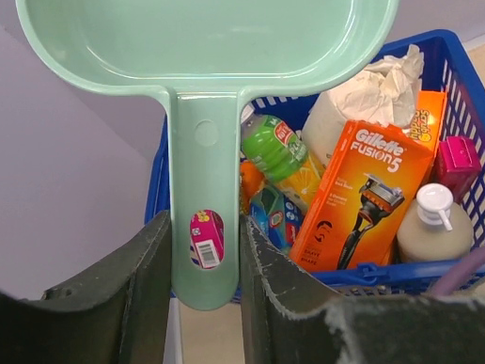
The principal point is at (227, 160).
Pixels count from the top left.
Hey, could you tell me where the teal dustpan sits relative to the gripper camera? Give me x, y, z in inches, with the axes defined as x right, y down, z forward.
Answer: -0.4, -2.3, 6.0
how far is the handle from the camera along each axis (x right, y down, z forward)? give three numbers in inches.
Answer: -0.3, -0.6, 5.4
